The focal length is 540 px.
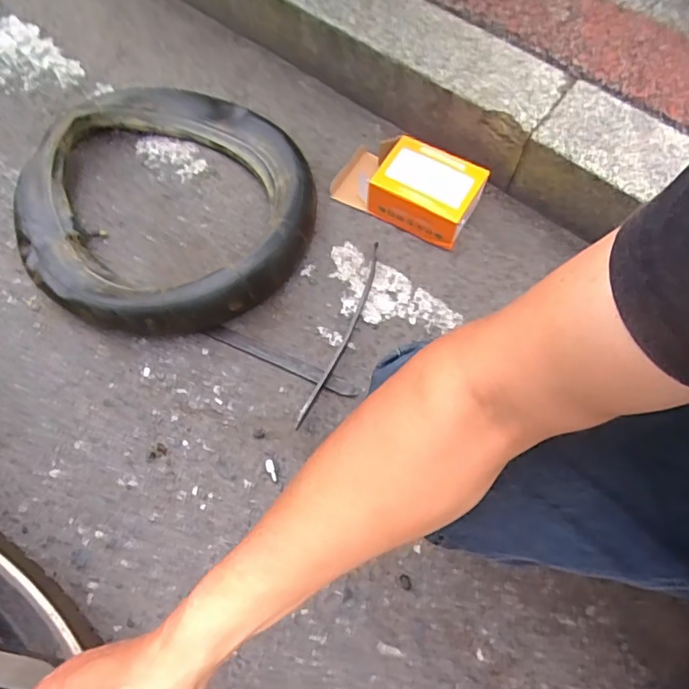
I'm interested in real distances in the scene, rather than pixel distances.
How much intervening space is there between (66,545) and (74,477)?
7.5 cm

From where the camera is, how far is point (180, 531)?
0.61m

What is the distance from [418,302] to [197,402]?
0.32m

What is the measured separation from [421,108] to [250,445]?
53.6 cm

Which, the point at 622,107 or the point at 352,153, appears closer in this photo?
the point at 622,107

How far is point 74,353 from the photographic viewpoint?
70.4 centimetres

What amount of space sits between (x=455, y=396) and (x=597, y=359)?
0.250ft

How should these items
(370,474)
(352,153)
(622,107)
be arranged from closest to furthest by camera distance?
(370,474) → (622,107) → (352,153)

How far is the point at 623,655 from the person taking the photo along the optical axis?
57.2 cm

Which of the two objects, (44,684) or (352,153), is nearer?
(44,684)

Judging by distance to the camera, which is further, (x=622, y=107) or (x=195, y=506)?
(x=622, y=107)

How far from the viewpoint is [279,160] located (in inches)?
30.65

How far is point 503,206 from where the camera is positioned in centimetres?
80.8

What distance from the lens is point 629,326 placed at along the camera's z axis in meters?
0.21

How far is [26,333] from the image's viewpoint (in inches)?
28.11

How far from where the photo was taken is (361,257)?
759 millimetres

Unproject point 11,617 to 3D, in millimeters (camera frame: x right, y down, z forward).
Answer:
(-266, 218, 430)

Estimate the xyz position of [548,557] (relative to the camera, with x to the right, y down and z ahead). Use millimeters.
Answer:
(140, 147, 370)

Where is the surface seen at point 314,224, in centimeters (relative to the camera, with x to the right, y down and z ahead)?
(-4.2, -17.0, 75.9)

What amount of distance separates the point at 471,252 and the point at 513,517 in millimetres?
500

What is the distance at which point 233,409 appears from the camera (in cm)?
67.5

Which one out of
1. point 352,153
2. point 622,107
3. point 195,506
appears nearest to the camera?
point 195,506

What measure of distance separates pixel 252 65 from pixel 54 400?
64.1 centimetres
